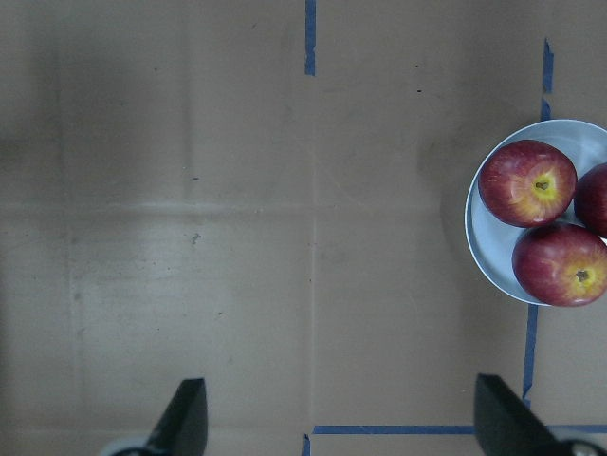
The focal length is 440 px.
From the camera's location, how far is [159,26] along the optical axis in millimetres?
426

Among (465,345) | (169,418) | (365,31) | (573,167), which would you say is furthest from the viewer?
(465,345)

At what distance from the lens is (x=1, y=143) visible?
43.7 centimetres

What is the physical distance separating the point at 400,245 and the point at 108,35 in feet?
1.17

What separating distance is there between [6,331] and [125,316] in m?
0.13

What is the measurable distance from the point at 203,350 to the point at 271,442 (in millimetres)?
125

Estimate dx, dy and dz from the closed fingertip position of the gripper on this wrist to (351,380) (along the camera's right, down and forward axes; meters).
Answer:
(0.037, 0.102, 0.306)

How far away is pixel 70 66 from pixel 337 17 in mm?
265

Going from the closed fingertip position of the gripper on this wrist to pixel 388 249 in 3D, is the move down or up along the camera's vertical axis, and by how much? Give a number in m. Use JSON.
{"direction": "up", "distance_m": 0.038}

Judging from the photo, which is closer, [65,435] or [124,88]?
[124,88]

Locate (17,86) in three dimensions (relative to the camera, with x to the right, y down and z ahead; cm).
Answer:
(-28.3, -14.1, 43.1)

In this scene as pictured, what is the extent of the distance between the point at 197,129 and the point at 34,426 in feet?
1.18

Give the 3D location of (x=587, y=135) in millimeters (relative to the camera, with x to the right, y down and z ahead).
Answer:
(277, -92, 429)

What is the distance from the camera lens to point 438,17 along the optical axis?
42.7 centimetres

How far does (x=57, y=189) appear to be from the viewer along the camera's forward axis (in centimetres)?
44.3

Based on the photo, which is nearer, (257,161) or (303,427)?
(257,161)

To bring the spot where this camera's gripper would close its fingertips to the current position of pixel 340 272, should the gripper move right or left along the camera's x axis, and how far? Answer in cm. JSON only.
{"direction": "right", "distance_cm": 2.5}

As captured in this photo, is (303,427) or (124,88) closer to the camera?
(124,88)

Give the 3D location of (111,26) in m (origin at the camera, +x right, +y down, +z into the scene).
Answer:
(-0.188, -0.198, 0.426)

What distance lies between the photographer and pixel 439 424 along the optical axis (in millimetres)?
473

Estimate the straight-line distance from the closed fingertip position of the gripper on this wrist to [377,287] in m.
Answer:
0.30

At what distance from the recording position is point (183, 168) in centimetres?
44.1

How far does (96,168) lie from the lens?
0.44m

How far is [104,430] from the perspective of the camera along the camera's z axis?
1.542ft

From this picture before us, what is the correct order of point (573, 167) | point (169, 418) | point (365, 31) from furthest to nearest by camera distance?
1. point (365, 31)
2. point (573, 167)
3. point (169, 418)

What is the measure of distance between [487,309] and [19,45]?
21.21 inches

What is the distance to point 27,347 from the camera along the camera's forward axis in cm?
45.9
